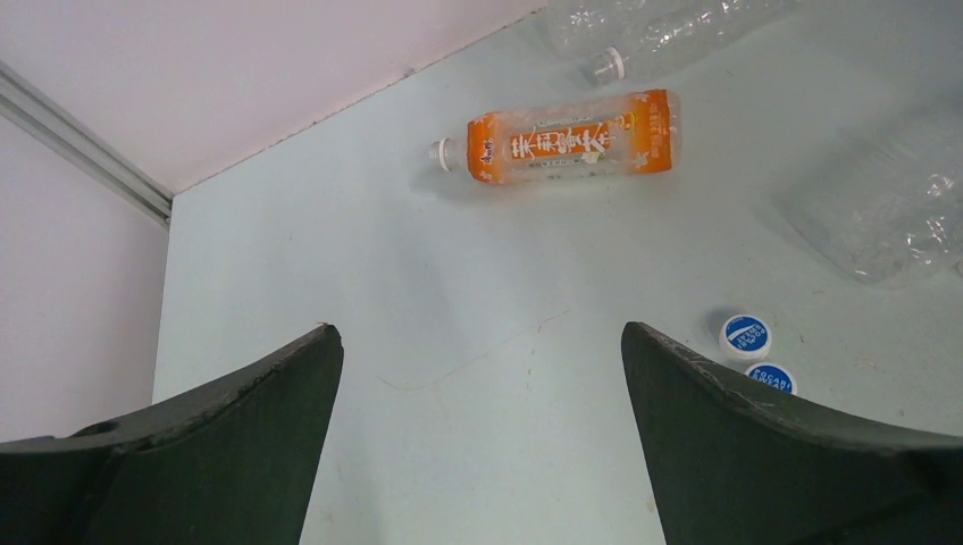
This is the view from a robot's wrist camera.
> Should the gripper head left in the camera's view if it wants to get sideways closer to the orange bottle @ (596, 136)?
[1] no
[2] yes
[1] no
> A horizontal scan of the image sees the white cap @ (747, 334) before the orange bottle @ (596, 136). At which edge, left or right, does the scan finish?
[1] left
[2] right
[1] left
